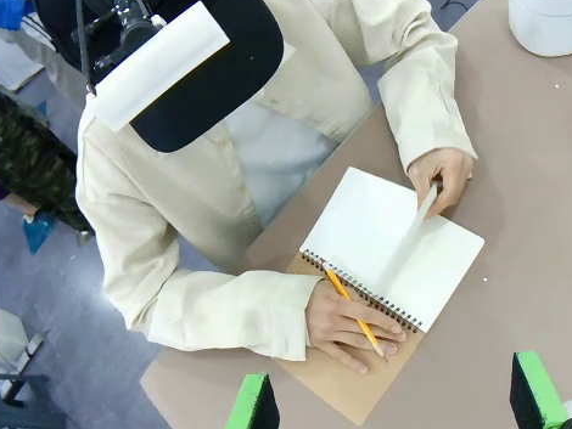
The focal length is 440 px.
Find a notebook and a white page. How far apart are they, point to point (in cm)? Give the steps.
Notebook: at (390, 249), depth ≈ 57.1 cm
White page: at (425, 204), depth ≈ 52.8 cm
Difference across the image ≈ 6.8 cm
Depth difference = 57.1 - 52.8 = 4.3 cm
Total distance = √(difference across the image² + depth difference²) = √(6.8² + 4.3²) = 8.0 cm
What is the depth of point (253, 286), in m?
0.530
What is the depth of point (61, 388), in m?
1.655
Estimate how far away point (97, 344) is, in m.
1.678
